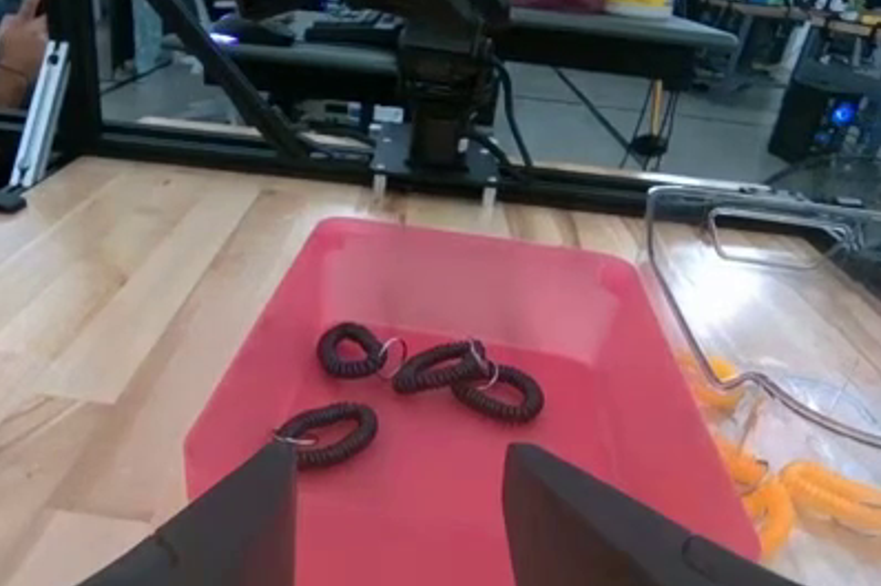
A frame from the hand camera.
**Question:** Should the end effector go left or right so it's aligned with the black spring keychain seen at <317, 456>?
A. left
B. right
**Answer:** A

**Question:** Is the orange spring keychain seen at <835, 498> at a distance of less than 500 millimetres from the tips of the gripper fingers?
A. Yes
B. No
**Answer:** A

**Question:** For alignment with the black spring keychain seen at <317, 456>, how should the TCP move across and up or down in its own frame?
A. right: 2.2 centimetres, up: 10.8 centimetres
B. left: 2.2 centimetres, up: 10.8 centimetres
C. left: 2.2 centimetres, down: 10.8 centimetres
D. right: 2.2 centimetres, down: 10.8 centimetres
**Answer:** C

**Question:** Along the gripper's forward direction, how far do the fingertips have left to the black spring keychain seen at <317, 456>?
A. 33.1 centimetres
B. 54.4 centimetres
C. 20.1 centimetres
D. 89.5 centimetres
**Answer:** C

